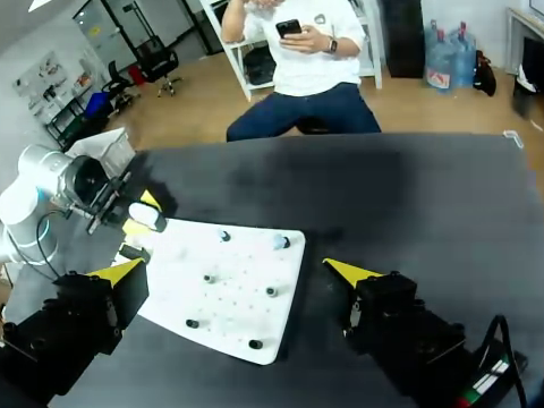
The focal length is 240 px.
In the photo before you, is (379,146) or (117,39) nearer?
(379,146)

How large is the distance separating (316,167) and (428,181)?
16.8 centimetres

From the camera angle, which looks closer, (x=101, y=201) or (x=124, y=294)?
(x=124, y=294)

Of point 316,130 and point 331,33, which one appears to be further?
point 316,130

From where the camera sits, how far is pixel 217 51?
3.36m

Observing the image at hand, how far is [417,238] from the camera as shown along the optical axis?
24.2 centimetres

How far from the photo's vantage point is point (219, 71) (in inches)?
108.64

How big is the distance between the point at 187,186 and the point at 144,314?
0.761ft

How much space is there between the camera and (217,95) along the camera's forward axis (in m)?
2.32

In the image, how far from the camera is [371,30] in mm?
1310

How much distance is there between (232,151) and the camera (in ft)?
1.40

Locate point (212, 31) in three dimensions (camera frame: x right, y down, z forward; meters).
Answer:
(-0.882, -2.763, 3.033)

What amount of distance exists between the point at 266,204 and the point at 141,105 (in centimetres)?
358.7

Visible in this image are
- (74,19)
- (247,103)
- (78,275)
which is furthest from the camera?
(74,19)

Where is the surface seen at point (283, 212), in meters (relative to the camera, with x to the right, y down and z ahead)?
(0.016, 0.011, 0.320)

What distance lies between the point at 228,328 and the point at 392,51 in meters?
2.09

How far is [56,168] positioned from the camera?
0.921 ft

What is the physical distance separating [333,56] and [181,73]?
11.178ft

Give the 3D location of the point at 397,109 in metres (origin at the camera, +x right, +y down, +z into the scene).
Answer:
(0.896, -0.626, 1.420)

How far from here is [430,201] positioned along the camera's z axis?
0.26 metres

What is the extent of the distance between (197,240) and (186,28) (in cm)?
467.9

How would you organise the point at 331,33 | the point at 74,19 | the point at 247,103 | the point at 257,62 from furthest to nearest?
the point at 74,19 → the point at 247,103 → the point at 257,62 → the point at 331,33

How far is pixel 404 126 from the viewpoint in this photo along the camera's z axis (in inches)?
51.92
